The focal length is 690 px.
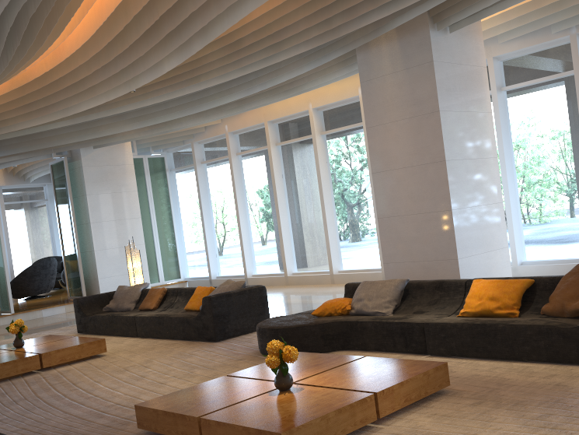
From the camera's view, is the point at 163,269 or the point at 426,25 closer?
the point at 426,25

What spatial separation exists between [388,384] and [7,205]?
20.1m

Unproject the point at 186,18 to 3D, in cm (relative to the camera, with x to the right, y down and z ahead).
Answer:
(-116, -226, 802)

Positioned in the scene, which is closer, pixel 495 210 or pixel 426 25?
pixel 426 25

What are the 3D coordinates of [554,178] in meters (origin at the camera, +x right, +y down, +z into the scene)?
(4.04, -0.60, 10.23)

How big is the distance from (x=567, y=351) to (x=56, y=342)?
6.40 meters

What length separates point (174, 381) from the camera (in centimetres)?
661

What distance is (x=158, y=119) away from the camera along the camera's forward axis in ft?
43.6

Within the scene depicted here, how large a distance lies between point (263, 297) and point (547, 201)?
4692 mm

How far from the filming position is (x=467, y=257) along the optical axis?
866cm

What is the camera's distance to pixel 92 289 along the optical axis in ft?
52.3

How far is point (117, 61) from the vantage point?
957 centimetres

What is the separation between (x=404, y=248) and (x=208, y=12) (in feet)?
12.8

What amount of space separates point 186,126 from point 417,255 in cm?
697

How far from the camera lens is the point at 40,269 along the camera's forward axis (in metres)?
18.2

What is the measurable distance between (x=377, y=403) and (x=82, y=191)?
41.5 ft

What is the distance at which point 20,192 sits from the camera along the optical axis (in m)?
22.5

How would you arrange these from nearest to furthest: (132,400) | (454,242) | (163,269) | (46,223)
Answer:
(132,400), (454,242), (163,269), (46,223)

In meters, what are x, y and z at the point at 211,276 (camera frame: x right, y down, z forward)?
(-1.85, 1.42, 16.74)

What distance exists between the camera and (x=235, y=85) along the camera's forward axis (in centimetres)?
1144

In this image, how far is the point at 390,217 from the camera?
9274 millimetres

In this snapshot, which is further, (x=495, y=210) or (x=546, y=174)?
(x=546, y=174)

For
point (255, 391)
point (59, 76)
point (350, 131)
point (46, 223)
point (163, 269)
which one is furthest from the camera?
point (46, 223)
